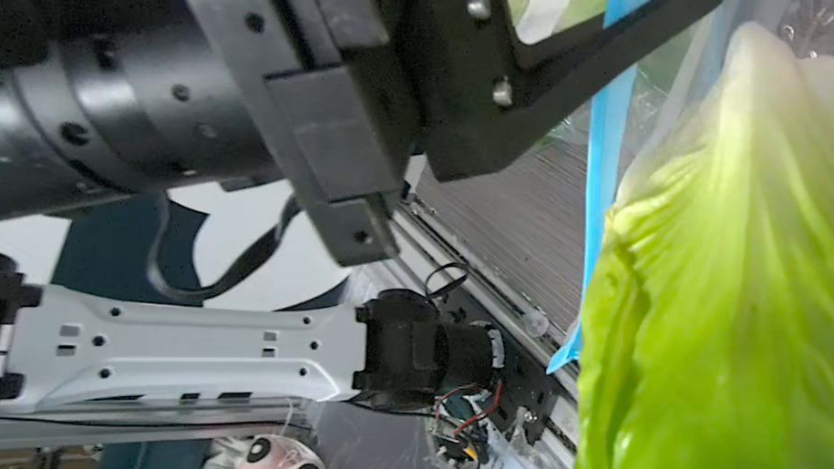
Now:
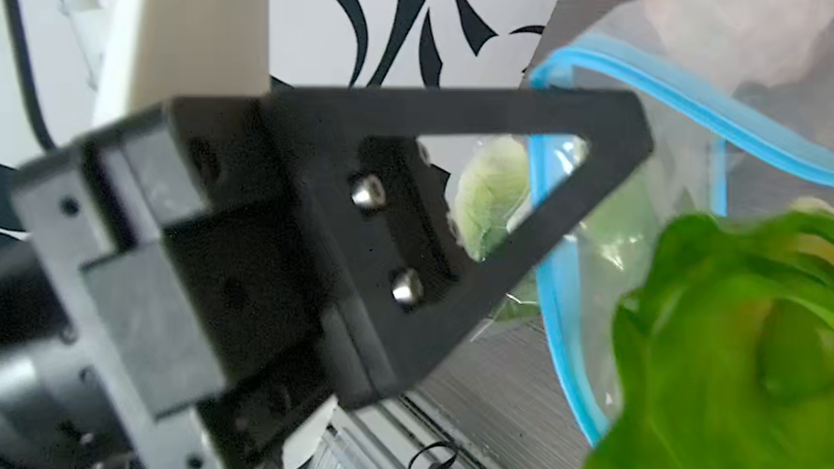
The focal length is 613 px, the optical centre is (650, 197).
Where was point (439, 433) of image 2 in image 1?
[454, 255]
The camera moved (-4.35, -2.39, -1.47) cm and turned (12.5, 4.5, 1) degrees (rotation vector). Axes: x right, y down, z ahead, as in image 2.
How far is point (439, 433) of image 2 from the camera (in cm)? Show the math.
Match in image 1: (454, 255)
Lens distortion: small, but non-square pixels can throw off triangulation
Estimated depth ≈ 64.9 cm
